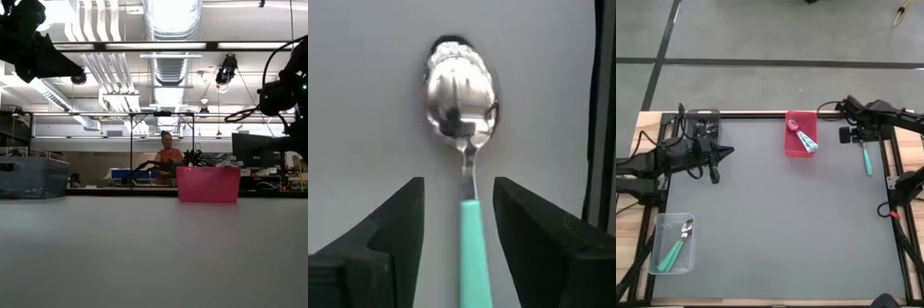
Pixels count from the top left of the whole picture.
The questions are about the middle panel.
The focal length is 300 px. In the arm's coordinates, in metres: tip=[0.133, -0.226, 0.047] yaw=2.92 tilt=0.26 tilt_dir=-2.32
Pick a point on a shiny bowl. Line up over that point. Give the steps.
Shiny bowl: at (462, 89)
Going straight down, the gripper lands at: (442, 158)
Gap right in the picture ≈ 0.009 m
Gap up in the picture ≈ 0.038 m
Picture right, in the arm's axes = (cos(yaw), sin(yaw)) = (cos(2.92), sin(2.92)) = (-0.976, 0.220)
Picture up, in the arm's axes = (-sin(yaw), cos(yaw)) = (-0.220, -0.976)
Move = gap right * picture right + gap up * picture up = 0.009 * (-0.976, 0.220) + 0.038 * (-0.220, -0.976) = (-0.017, -0.035) m
Goal = tip + move = (0.133, -0.226) + (-0.017, -0.035) = (0.116, -0.261) m
Distance to move = sqrt((-0.017)^2 + (-0.035)^2) = 0.039 m
Lined up already (within 0.02 m)? 0.039 >= 0.02, so no
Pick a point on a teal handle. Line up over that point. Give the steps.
Teal handle: at (473, 249)
Going straight down, the gripper lands at: (442, 158)
Gap right in the picture ≈ 0.017 m
Gap up in the picture ≈ -0.051 m
Picture right, in the arm's axes = (cos(yaw), sin(yaw)) = (cos(2.92), sin(2.92)) = (-0.976, 0.220)
Picture up, in the arm's axes = (-sin(yaw), cos(yaw)) = (-0.220, -0.976)
Move = gap right * picture right + gap up * picture up = 0.017 * (-0.976, 0.220) + (-0.051) * (-0.220, -0.976) = (-0.005, 0.054) m
Goal = tip + move = (0.133, -0.226) + (-0.005, 0.054) = (0.128, -0.172) m
Distance to move = sqrt((-0.005)^2 + 0.054^2) = 0.054 m
Lined up already (within 0.02 m)? 0.054 >= 0.02, so no
